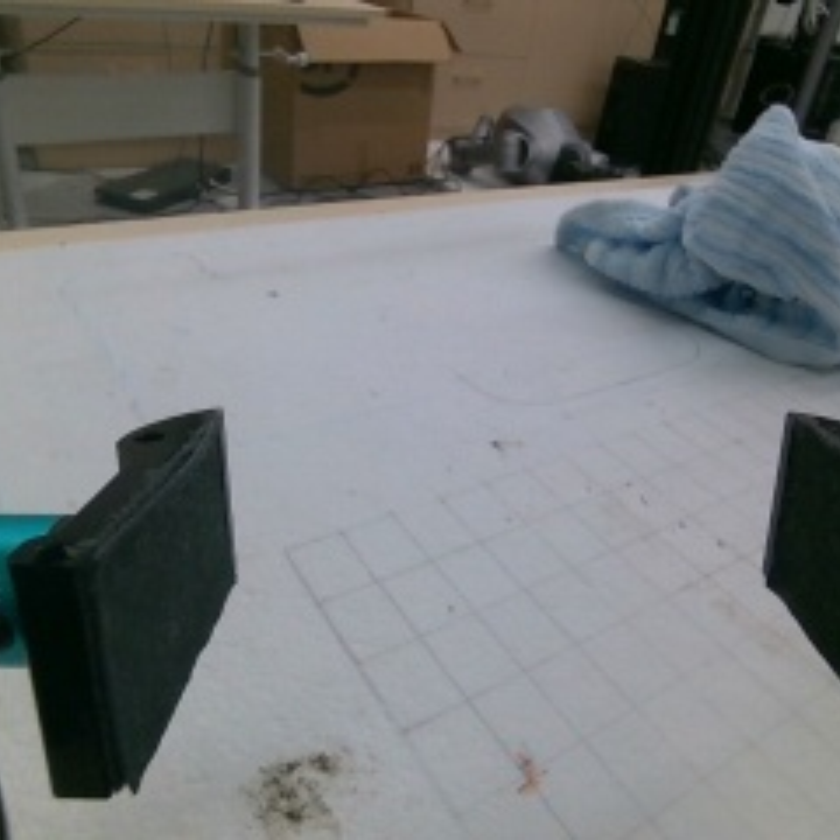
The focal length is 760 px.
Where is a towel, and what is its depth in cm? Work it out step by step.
Location: (778, 253)
Endpoints: (734, 337), (831, 143)
Size in pixels = sqrt((831 - 734)**2 + (337 - 143)**2) = 217 px
True size ~ 10.7 cm
Distance = focal length * true size / size in pixels = 760 * 10.7 / 217 = 37.5 cm
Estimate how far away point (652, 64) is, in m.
2.805
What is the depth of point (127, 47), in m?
2.070
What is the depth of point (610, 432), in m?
0.318
